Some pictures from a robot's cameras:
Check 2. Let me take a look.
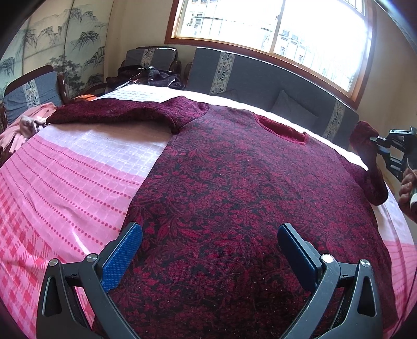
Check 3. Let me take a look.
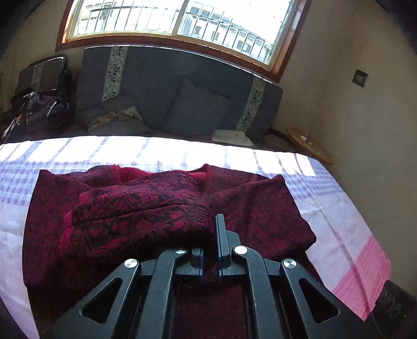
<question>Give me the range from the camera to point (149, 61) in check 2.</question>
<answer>112.0 centimeters</answer>
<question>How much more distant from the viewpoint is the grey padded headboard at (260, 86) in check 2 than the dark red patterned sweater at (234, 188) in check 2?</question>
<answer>89.2 centimeters</answer>
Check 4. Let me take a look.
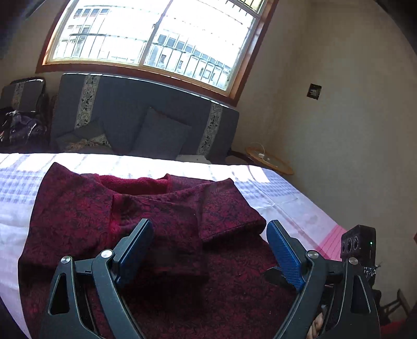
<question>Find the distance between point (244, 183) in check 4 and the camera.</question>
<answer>56.2 centimeters</answer>
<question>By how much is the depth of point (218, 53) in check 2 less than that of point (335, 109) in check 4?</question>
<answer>22.0 centimeters</answer>
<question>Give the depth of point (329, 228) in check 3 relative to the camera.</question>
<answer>32.4 centimeters</answer>
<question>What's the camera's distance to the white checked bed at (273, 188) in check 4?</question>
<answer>62.5 centimeters</answer>
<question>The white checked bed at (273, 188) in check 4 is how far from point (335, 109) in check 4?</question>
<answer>149.1 centimeters</answer>
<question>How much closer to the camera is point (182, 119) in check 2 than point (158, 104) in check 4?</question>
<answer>76.8 centimeters</answer>
